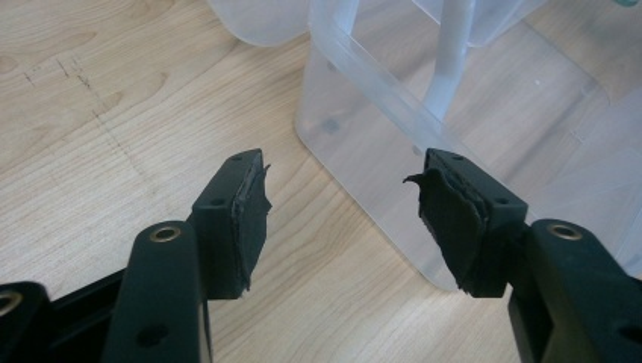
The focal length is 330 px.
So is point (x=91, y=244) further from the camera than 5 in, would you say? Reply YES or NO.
YES
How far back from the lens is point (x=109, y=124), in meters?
0.215 m
